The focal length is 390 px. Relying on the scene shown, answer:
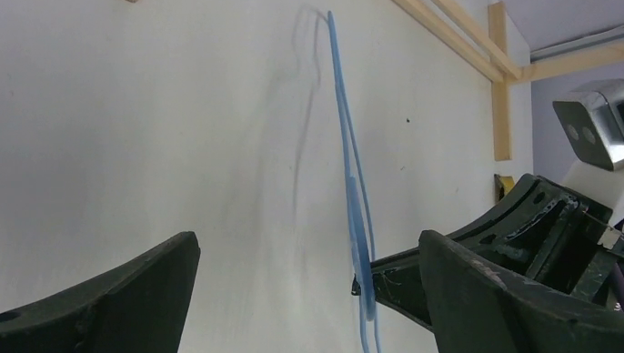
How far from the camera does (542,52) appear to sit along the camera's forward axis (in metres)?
0.85

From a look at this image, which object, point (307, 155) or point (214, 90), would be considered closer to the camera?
point (214, 90)

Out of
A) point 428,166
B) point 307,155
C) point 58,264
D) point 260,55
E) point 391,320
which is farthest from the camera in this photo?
point 428,166

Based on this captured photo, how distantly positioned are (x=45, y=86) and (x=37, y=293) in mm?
99

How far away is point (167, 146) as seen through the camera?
0.769 feet

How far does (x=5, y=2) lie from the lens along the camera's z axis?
7.24 inches

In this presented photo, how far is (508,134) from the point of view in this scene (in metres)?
0.63

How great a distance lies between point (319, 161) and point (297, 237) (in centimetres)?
6.7

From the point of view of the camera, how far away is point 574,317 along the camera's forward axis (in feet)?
0.22

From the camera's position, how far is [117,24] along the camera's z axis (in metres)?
0.22

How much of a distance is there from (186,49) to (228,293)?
0.16 m

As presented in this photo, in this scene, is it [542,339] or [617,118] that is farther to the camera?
[617,118]

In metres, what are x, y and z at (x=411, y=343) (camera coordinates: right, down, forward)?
(0.106, 0.178, 0.410)

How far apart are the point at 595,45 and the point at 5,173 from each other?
3.176 ft

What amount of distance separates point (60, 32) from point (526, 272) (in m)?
0.27

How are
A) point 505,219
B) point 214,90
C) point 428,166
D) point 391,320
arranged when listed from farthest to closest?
point 428,166 > point 391,320 > point 214,90 > point 505,219

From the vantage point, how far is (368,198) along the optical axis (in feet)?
1.24

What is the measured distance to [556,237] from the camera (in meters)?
0.19

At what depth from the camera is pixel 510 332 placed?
0.08 metres

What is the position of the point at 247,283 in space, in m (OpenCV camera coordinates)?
(-0.044, 0.073, 0.266)

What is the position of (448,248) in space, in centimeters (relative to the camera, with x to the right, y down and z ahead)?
(4.1, 2.2, 11.7)

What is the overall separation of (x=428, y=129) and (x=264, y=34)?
0.26m

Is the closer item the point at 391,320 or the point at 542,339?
the point at 542,339
